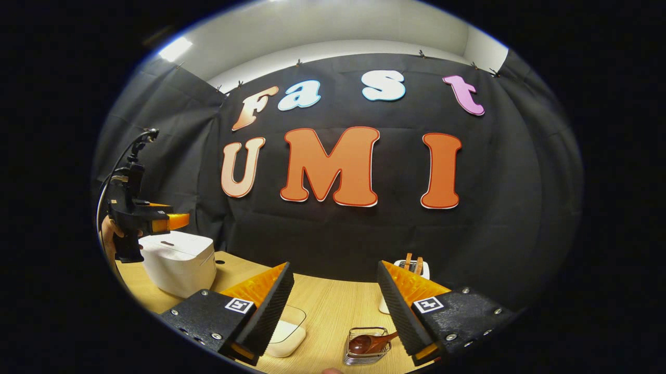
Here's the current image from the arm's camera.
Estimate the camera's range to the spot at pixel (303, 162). That's 58.4 centimeters.
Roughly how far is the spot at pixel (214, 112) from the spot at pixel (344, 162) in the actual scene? That's roughly 102.1 centimeters.
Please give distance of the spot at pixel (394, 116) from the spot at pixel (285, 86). About 57.1 centimeters.
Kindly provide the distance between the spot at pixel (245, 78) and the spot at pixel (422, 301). roughly 144.4 centimeters
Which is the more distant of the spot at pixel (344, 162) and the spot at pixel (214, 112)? The spot at pixel (214, 112) is the more distant one.
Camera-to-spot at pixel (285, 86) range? Around 66.6 centimeters.
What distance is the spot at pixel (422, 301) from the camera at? The camera is 6.7 centimeters from the spot at pixel (422, 301).
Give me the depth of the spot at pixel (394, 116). Roughly 52.2 centimeters from the viewpoint.
